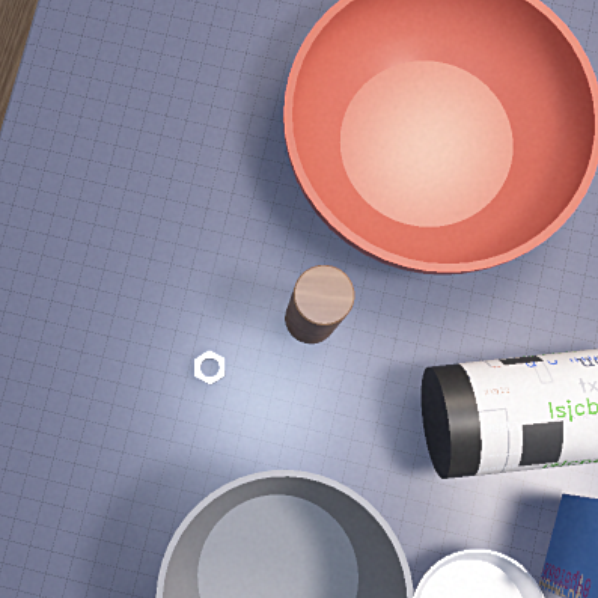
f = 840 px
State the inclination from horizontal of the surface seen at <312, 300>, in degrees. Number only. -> 0
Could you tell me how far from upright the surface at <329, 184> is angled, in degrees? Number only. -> 54
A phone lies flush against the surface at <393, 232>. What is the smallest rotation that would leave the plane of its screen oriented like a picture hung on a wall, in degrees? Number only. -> 59
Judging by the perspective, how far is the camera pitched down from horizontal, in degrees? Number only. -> 79
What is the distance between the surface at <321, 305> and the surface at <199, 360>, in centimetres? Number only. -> 9.3
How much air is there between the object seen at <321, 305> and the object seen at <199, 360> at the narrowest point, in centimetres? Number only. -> 3.9
